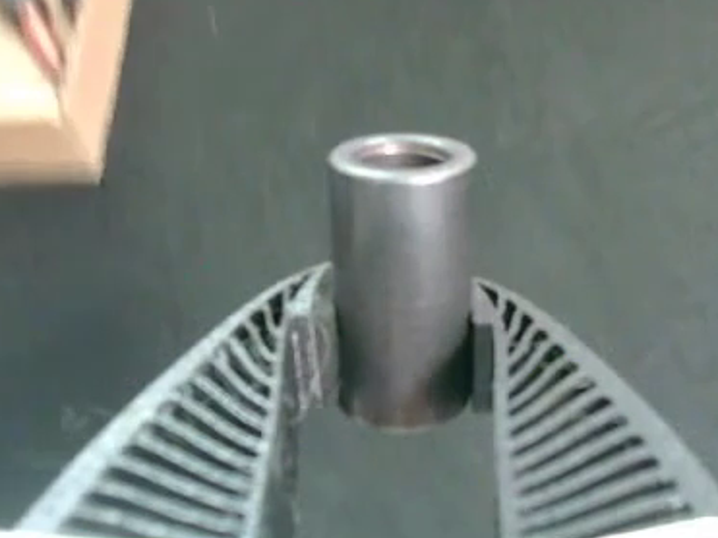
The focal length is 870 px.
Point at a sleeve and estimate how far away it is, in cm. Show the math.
Position in the image: (405, 248)
Edges: (402, 134), (402, 428)
Span in pixels = 428 - 134 = 294 px
Real span ≈ 4.2 cm
Depth = focal length · real span / span in pixels = 870 · 4.2 / 294 = 12.4 cm
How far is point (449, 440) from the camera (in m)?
0.269
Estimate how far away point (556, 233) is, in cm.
30.8
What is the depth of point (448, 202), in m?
0.115
